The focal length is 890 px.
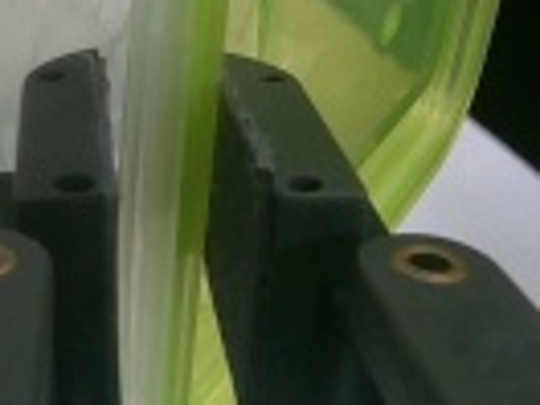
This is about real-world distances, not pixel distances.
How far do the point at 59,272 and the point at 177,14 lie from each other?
0.104 feet

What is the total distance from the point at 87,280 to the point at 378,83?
6.02 inches

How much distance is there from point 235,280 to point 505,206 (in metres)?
0.48

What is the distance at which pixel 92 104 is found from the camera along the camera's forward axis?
0.10 metres

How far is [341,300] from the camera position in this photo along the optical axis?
0.09 m

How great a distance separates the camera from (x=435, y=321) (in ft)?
0.24

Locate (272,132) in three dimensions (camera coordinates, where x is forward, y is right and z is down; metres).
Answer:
(0.097, 0.000, -0.008)

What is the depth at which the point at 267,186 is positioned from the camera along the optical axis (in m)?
0.09

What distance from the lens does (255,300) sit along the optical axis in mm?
89

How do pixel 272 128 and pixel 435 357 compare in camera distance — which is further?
pixel 272 128

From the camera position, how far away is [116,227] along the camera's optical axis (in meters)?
0.09

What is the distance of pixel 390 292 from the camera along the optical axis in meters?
0.08

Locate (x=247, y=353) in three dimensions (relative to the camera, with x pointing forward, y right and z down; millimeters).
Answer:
(92, -3, 15)

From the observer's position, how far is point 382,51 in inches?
8.71

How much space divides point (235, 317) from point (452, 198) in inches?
17.63
